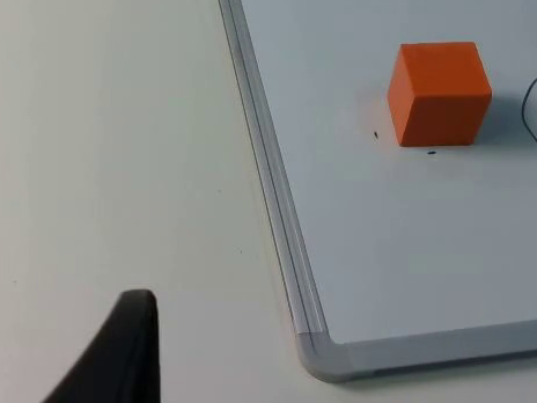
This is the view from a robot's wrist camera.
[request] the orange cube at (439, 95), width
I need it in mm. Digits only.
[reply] 71
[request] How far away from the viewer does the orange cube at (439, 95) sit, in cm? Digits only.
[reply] 43.9
